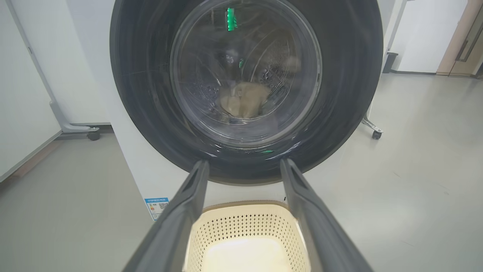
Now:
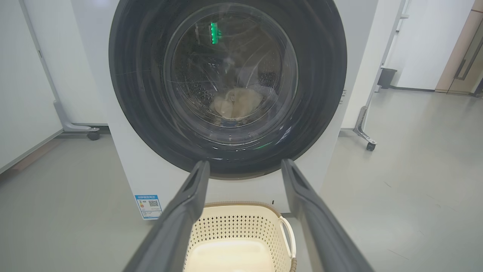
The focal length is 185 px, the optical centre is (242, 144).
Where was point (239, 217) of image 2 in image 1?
[252, 216]
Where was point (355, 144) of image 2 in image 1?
[360, 133]
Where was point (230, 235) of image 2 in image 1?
[243, 233]
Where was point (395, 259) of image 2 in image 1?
[406, 249]
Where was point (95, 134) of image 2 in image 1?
[95, 134]
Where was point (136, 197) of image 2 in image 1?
[146, 200]
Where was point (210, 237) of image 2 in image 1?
[224, 237]
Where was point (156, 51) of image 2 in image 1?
[161, 47]
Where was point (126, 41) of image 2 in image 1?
[128, 38]
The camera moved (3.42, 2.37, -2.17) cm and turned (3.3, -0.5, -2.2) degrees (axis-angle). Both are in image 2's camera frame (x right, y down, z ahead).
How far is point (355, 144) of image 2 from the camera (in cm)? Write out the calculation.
Match in image 1: (360, 133)
Lens distortion: small
Without the rotation = (360, 133) rotated by (-3.3, 0.5, 2.2) degrees = (362, 148)
Disparity in x = 362 − 355 = 7 px, too small to triangulate
Depth ≈ 128.0 cm
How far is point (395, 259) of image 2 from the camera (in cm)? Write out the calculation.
Match in image 1: (406, 249)
Lens distortion: too large to triangulate
Depth ≈ 61.1 cm
